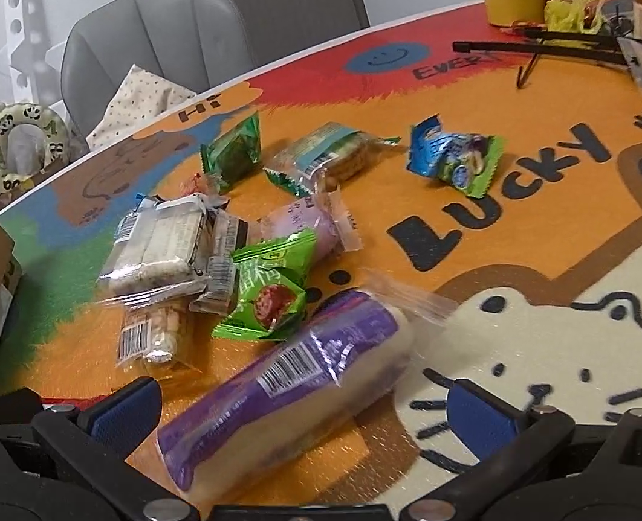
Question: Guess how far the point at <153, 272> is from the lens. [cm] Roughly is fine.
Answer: I'd say 21 cm.

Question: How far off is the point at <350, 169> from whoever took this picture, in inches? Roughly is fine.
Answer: Its depth is about 12 in.

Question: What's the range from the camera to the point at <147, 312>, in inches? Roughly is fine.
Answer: Close to 9 in.

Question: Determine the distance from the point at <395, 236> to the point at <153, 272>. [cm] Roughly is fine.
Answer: Somewhere around 13 cm.

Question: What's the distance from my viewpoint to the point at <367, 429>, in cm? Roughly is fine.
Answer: I'd estimate 17 cm.

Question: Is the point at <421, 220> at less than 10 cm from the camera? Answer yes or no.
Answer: No

